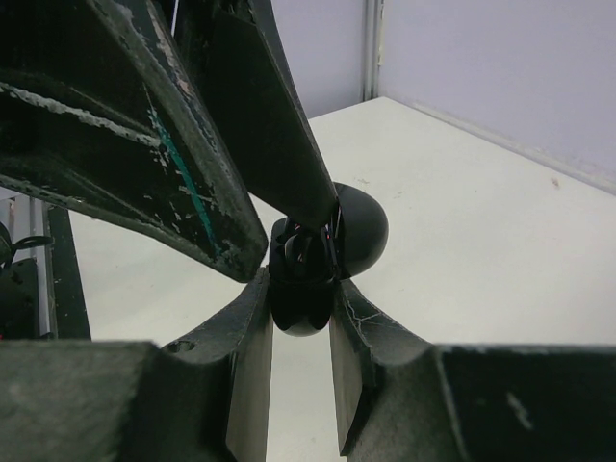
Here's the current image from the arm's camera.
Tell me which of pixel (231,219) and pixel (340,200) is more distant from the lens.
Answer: pixel (340,200)
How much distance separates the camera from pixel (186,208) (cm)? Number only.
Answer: 8.5
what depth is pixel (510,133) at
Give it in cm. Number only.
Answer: 65.3
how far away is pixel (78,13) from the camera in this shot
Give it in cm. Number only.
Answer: 7.7
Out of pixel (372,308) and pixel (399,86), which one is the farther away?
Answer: pixel (399,86)
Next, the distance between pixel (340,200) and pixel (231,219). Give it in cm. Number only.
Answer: 5.0
